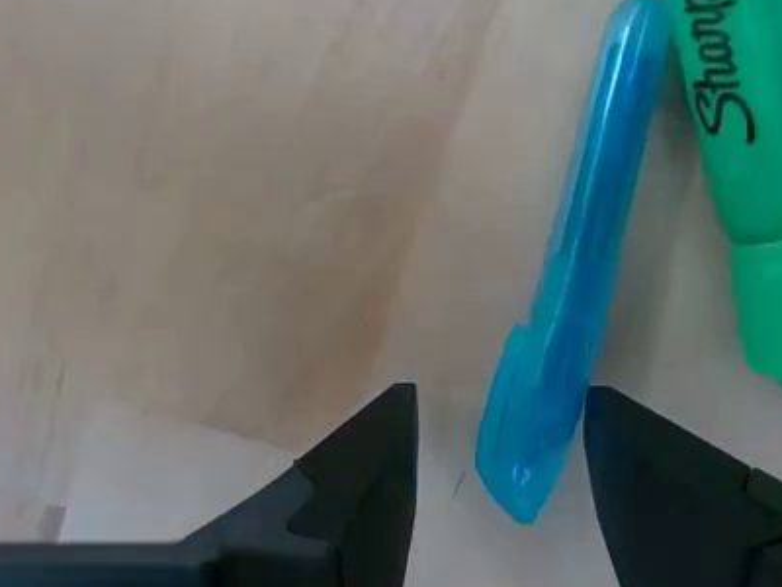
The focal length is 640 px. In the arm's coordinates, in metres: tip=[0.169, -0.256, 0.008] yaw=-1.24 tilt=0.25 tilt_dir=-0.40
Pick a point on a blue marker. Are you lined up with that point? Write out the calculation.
Blue marker: at (564, 351)
Spot straight below the gripper: (512, 420)
Gap right in the picture ≈ 0.009 m
Gap up in the picture ≈ 0.013 m
Picture right, in the arm's axes = (cos(yaw), sin(yaw)) = (cos(-1.24), sin(-1.24)) = (0.325, -0.946)
Picture up, in the arm's axes = (-sin(yaw), cos(yaw)) = (0.946, 0.325)
Move = gap right * picture right + gap up * picture up = 0.009 * (0.325, -0.946) + 0.013 * (0.946, 0.325) = (0.015, -0.004) m
Goal = tip + move = (0.169, -0.256) + (0.015, -0.004) = (0.184, -0.260) m
Length of the move = sqrt(0.015^2 + (-0.004)^2) = 0.016 m
Lined up (within 0.02 m)? 0.016 < 0.02, so yes
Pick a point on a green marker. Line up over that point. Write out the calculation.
Green marker: at (759, 167)
Spot straight below the gripper: (512, 420)
Gap right in the picture ≈ 0.036 m
Gap up in the picture ≈ 0.043 m
Picture right, in the arm's axes = (cos(yaw), sin(yaw)) = (cos(-1.24), sin(-1.24)) = (0.325, -0.946)
Picture up, in the arm's axes = (-sin(yaw), cos(yaw)) = (0.946, 0.325)
Move = gap right * picture right + gap up * picture up = 0.036 * (0.325, -0.946) + 0.043 * (0.946, 0.325) = (0.052, -0.020) m
Goal = tip + move = (0.169, -0.256) + (0.052, -0.020) = (0.221, -0.276) m
Length of the move = sqrt(0.052^2 + (-0.020)^2) = 0.056 m
Lined up before moving (within 0.02 m)? 0.056 >= 0.02, so no
